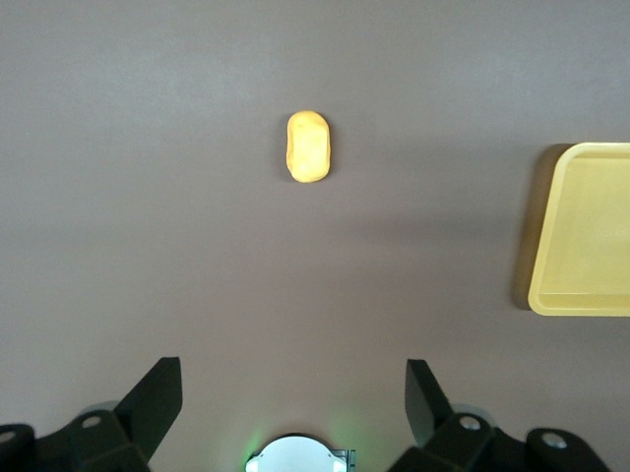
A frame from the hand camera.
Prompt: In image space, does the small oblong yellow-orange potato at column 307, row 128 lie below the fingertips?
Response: No.

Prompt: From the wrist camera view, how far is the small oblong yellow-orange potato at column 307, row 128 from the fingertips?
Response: I estimate 36.9 cm.

